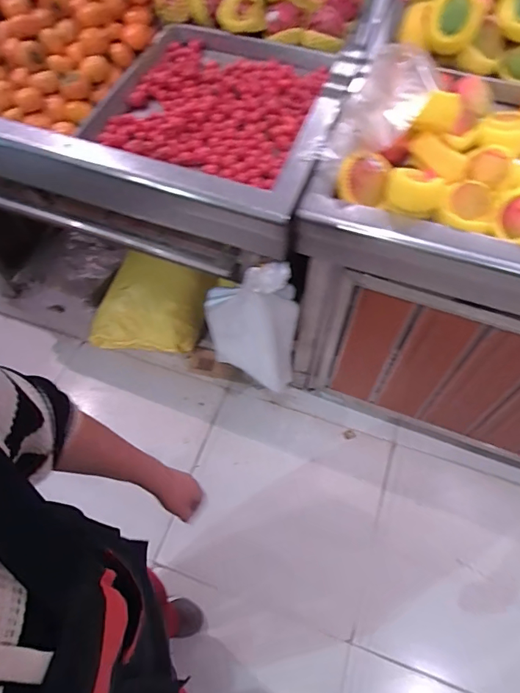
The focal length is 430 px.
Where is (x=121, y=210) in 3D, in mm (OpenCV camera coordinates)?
(-308, -304, 968)

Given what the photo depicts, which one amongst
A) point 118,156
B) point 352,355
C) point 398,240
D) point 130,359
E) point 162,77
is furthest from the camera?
point 130,359

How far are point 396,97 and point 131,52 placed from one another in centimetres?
61.5

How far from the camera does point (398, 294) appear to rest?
0.970m

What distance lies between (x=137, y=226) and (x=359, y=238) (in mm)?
502

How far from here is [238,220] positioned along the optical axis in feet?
2.800

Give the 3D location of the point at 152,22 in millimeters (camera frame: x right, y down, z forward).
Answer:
(-255, -767, 1028)

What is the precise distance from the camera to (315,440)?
144.6 cm

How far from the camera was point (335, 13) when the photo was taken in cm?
102.8

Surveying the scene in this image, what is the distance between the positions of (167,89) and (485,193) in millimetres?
720

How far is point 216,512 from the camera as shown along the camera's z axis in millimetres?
1314

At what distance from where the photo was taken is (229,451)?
1.415 meters

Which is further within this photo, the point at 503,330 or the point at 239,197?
the point at 503,330

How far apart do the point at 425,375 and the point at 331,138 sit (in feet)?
2.160

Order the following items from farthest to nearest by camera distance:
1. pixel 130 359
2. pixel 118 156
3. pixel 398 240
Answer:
pixel 130 359 > pixel 118 156 > pixel 398 240

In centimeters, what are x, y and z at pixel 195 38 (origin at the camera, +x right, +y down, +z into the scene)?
(-15.6, -74.7, 105.3)

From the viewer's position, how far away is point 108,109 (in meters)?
0.974

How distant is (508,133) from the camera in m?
0.878

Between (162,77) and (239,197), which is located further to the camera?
(162,77)

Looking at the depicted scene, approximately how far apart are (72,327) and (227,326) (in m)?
0.784

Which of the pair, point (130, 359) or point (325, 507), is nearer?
point (325, 507)

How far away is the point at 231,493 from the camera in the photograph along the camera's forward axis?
1349 mm

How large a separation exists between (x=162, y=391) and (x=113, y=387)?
0.555 feet
